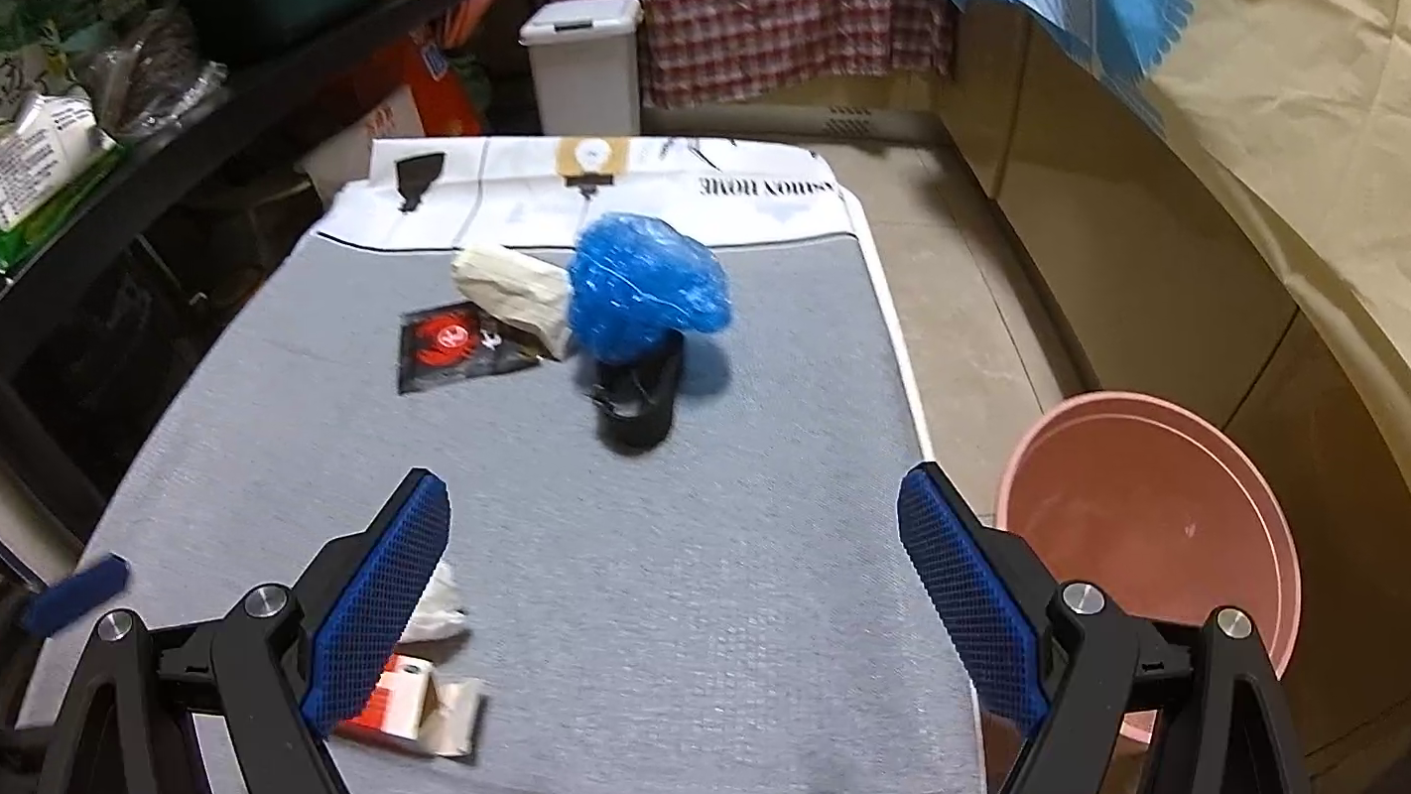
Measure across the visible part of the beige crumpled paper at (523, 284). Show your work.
True size ~ 4.4 cm
Edge pixels: (499, 321), (540, 259)
Size in pixels = sqrt((540 - 499)**2 + (321 - 259)**2) = 74 px
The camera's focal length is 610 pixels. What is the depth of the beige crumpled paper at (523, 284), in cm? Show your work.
Distance from the camera = focal length * true size / size in pixels = 610 * 4.4 / 74 = 36.3 cm
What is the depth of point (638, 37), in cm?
111.0
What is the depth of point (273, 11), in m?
0.432
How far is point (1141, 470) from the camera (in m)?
0.347
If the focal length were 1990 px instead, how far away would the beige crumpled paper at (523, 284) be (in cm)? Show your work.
Distance from the camera = focal length * true size / size in pixels = 1990 * 4.4 / 74 = 118.3 cm
